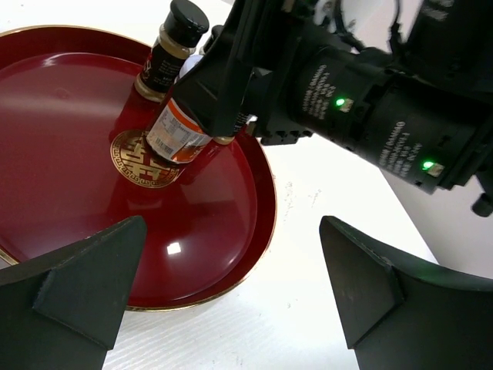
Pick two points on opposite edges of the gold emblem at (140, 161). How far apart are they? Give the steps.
Physical size ≈ 6.7 cm
Opposite edges: (117, 136), (163, 186)
Size in the image = √((163 - 117)² + (186 - 136)²) = 68 px
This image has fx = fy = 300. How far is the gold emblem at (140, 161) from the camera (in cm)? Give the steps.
Distance from the camera = focal length × physical size / size in the image = 300 × 6.7 / 68 = 29.6 cm
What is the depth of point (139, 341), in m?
0.22
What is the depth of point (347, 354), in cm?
33.0
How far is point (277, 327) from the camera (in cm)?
29.4
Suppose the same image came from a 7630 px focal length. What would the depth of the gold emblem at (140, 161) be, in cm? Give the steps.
Distance from the camera = focal length × physical size / size in the image = 7630 × 6.7 / 68 = 751.8 cm
